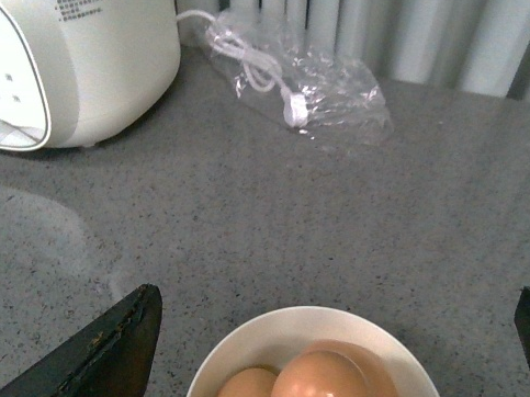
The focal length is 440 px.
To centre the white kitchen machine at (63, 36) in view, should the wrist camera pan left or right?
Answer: left
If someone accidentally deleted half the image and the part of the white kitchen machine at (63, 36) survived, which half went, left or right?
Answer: right
